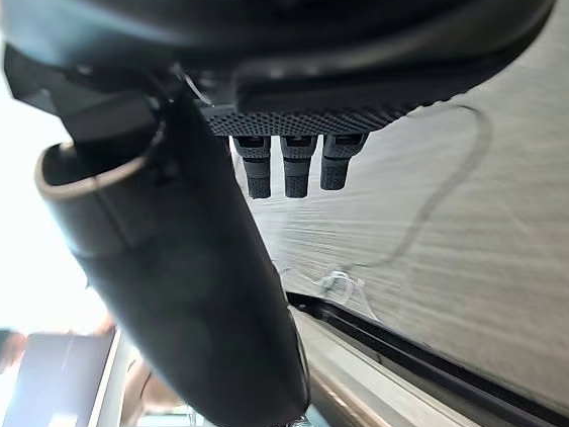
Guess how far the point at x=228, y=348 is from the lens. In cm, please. 6.2 cm
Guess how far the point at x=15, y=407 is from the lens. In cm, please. 80.4 cm
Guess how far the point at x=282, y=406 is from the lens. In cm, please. 7.5 cm
